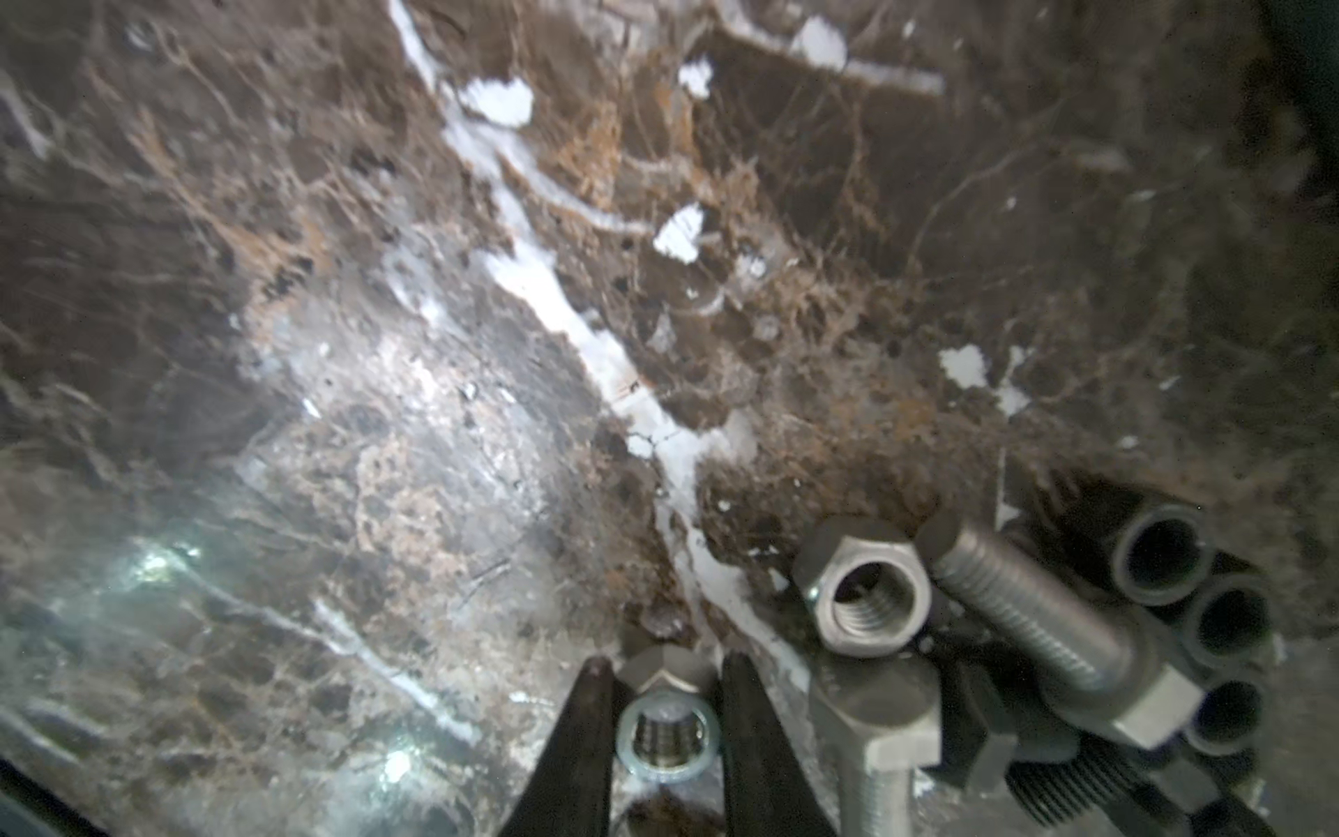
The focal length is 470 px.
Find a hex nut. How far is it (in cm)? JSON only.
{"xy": [886, 579], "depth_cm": 10.0}
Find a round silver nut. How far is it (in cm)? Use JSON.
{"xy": [667, 730], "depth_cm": 9.1}
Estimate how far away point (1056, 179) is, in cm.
9.1
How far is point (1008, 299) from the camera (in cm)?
9.5
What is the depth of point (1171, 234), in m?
0.093
